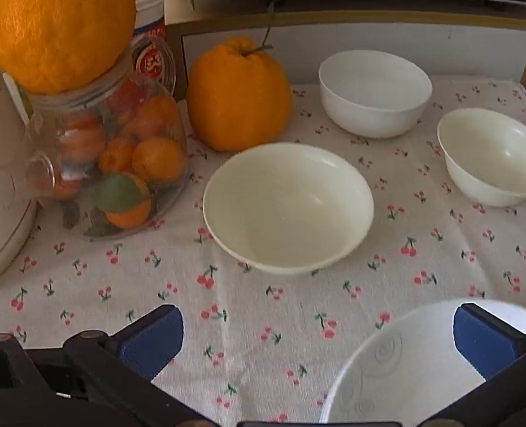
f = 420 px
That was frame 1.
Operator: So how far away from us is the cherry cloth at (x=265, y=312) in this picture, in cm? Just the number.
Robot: 28.0
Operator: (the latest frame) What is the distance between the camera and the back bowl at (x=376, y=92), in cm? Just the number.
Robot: 42.2
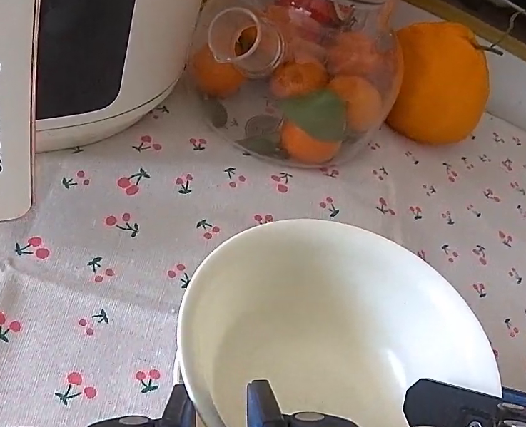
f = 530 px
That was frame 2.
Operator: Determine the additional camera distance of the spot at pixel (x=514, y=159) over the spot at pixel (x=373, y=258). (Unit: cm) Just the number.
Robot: 26.5
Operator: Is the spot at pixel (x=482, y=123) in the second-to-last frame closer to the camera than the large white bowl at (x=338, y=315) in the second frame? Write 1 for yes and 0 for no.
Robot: 0
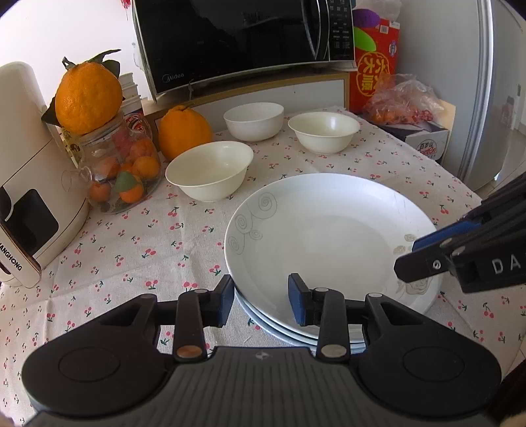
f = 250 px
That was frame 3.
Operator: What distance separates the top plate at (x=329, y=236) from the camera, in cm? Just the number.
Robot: 21.0
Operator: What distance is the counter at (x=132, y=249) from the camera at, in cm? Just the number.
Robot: 26.1
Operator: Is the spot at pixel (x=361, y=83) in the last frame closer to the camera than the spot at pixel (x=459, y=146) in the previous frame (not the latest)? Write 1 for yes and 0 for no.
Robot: 0
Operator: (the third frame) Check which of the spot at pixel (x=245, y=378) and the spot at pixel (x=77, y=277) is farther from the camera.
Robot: spot at pixel (x=77, y=277)
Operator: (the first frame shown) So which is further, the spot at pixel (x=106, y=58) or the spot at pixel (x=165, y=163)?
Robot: spot at pixel (x=165, y=163)
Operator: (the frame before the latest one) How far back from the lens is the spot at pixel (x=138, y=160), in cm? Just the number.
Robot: 30.0
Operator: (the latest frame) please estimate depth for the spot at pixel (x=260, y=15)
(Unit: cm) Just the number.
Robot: 35.1
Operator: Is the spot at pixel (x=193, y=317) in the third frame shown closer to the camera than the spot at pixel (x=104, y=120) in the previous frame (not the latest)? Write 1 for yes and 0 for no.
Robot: 1
